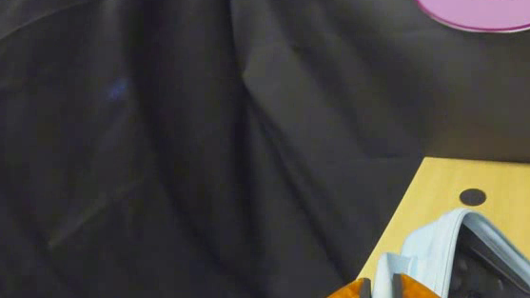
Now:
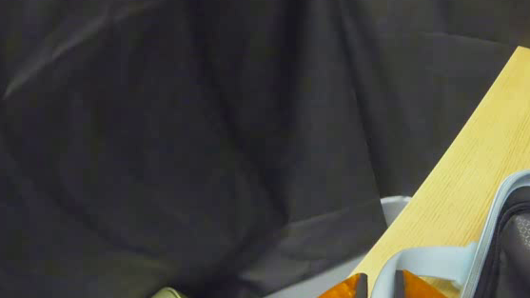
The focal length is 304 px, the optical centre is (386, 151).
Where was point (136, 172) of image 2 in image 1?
[153, 295]
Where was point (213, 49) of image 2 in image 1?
[191, 201]
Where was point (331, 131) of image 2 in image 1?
[294, 245]
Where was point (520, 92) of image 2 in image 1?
[420, 206]
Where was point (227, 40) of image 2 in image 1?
[199, 193]
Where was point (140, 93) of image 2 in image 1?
[145, 240]
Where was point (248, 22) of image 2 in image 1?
[211, 177]
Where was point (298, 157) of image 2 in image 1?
[273, 269]
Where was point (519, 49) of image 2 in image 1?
[425, 160]
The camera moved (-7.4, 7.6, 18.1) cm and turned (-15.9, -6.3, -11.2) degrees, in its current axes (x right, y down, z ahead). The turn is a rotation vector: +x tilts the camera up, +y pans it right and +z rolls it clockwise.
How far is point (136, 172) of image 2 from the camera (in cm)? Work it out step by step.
Same point in image 1: (153, 295)
Lens distortion: too large to triangulate
Depth ≈ 40.0 cm
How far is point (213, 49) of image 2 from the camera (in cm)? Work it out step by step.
Same point in image 1: (191, 201)
Lens distortion: too large to triangulate
Depth ≈ 41.8 cm
